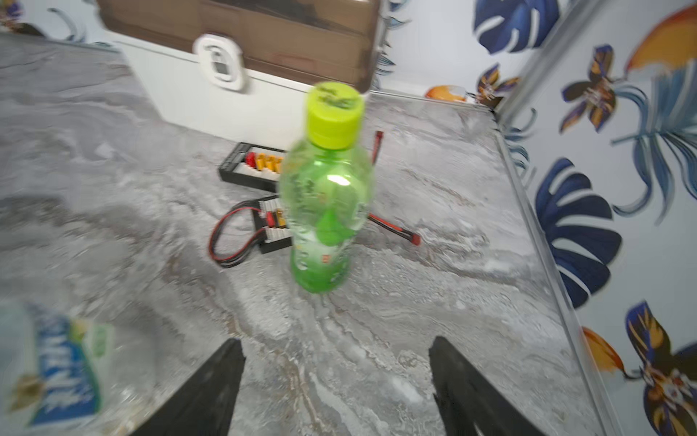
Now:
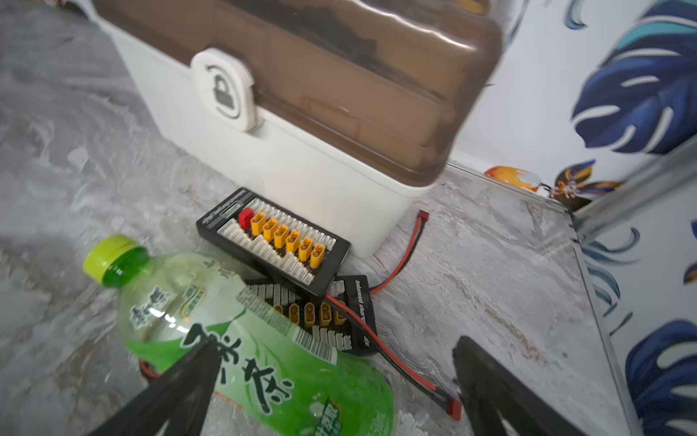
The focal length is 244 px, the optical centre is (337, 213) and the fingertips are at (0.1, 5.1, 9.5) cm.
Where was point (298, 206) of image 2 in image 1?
[286, 144]
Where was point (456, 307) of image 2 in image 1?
[410, 187]
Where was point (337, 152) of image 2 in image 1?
[306, 86]
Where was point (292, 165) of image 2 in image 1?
[276, 108]
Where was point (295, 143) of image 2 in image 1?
[276, 89]
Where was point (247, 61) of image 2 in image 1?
[233, 38]
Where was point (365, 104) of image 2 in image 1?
[316, 49]
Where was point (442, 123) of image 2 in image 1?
[364, 50]
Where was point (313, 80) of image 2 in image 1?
[280, 40]
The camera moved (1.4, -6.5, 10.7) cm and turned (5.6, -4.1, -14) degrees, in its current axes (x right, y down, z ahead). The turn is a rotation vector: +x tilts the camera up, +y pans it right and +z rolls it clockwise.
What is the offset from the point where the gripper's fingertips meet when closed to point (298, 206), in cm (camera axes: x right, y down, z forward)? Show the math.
Same point in image 1: (286, 144)
Lens distortion: small, but non-square pixels can throw off triangulation
Depth ≈ 25.8 cm
Right of the camera = (x - centre x) · depth / focal length = (298 - 337) · 25.8 / 244 = -4.1 cm
Down from the camera = (y - centre y) · depth / focal length = (206 - 213) · 25.8 / 244 = -0.7 cm
Offset = (right, down, depth) - fingertips = (-4.1, -0.7, 25.8) - (0.1, 5.1, 9.5) = (-4.2, -5.8, 16.3) cm
Would closing now pinch that exact spot? no
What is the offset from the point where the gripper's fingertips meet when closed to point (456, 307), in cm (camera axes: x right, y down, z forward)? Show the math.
Same point in image 1: (410, 187)
Lens distortion: small, but non-square pixels can throw off triangulation
Depth ≈ 26.9 cm
Right of the camera ≈ 13.1 cm
Down from the camera ≈ 9.7 cm
Offset = (right, down, depth) - fingertips = (13.1, 9.7, 26.9) - (0.1, 5.1, 9.5) = (13.0, 4.6, 17.4) cm
Would closing now pinch that exact spot? no
